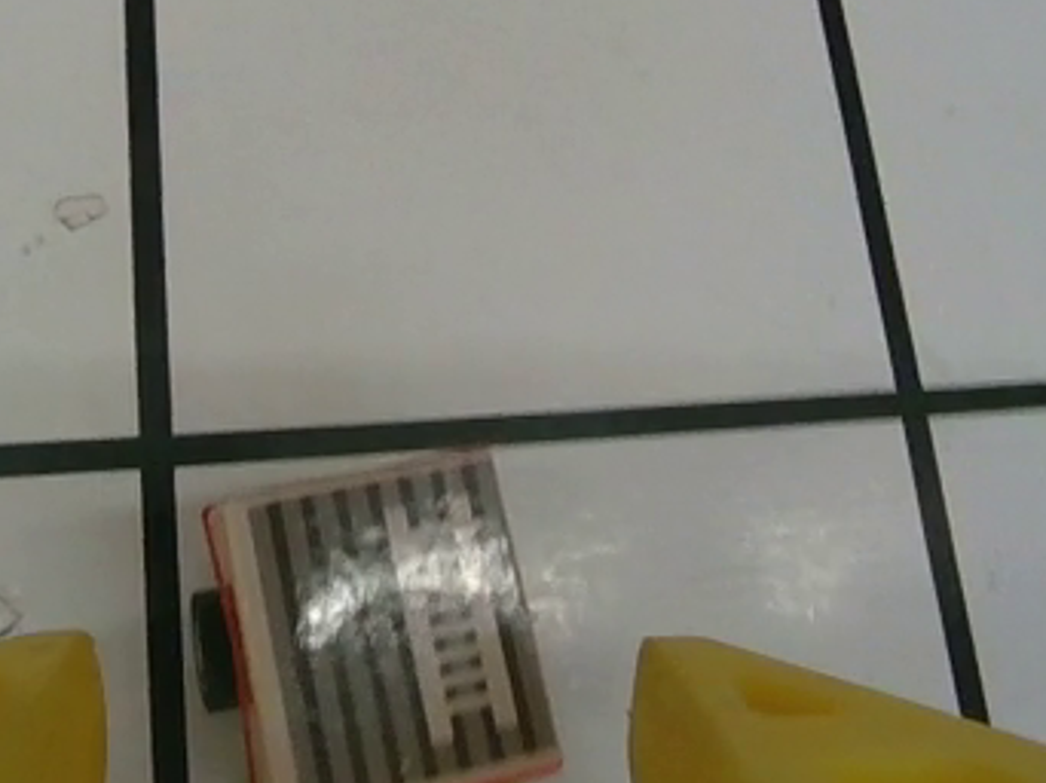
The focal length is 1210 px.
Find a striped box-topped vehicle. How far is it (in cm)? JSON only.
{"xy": [365, 640], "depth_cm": 10.6}
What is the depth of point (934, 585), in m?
0.155
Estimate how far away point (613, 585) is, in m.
0.148
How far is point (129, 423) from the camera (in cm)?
14.4
